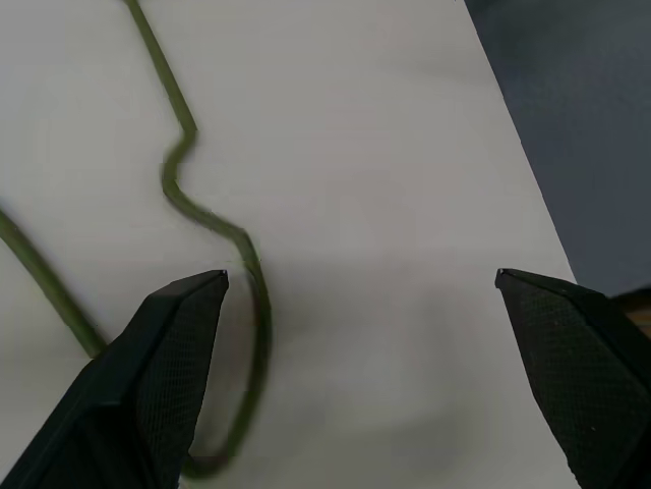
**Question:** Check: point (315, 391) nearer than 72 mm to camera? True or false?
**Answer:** false

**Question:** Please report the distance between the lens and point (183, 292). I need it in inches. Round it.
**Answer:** 3 in

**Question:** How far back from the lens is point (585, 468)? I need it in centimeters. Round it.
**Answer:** 7 cm

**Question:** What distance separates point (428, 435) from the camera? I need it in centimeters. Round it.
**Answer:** 11 cm

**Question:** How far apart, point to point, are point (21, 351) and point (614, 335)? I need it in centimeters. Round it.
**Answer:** 11 cm

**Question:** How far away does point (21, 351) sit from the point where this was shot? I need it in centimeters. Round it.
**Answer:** 8 cm

